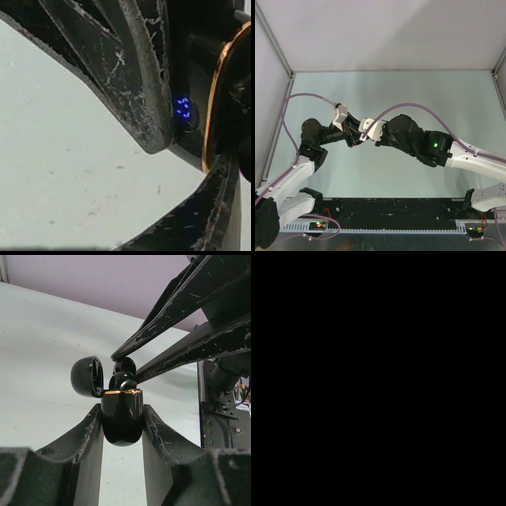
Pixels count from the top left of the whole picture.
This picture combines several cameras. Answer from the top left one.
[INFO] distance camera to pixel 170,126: 139 millimetres
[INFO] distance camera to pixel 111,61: 134 millimetres
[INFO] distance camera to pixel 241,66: 123 millimetres
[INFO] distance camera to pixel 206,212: 97 millimetres
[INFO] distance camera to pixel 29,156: 390 millimetres
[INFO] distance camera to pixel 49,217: 391 millimetres
